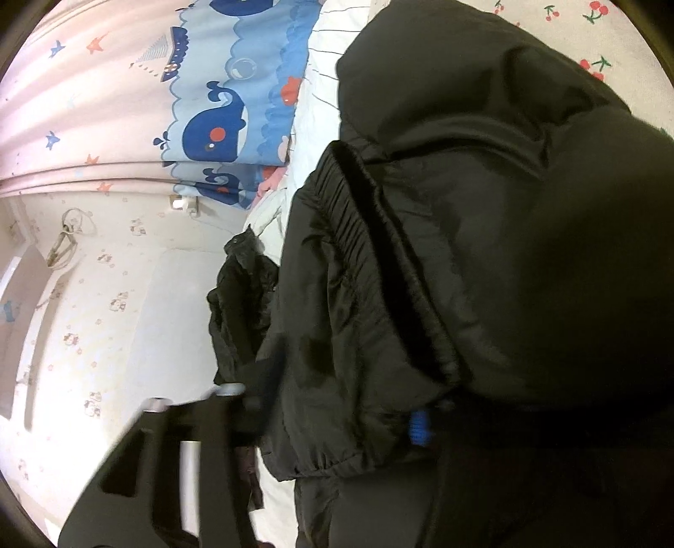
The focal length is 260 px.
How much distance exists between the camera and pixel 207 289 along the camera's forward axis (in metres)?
1.179

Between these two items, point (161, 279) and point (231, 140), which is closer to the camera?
point (231, 140)

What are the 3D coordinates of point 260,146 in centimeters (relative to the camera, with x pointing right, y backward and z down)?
(-25.8, -77.6, -43.0)

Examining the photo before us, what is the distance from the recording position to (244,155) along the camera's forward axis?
78.6cm

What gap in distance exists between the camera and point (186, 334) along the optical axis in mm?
990

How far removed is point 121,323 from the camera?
88.8cm

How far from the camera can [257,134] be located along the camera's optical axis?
0.749 meters

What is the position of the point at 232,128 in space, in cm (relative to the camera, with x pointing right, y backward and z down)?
(-34.8, -72.2, -48.7)

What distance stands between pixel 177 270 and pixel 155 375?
57.0cm

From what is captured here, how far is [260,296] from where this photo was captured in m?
0.748

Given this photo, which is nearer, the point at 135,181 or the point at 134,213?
the point at 135,181

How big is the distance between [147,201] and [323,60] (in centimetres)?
110.7

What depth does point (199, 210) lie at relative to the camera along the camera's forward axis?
3.691ft

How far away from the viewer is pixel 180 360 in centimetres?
90.5

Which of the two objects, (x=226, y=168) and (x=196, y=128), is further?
(x=226, y=168)

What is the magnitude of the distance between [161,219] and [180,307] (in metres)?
0.480

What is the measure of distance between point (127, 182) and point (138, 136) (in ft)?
0.801

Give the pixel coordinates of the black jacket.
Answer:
(464, 253)
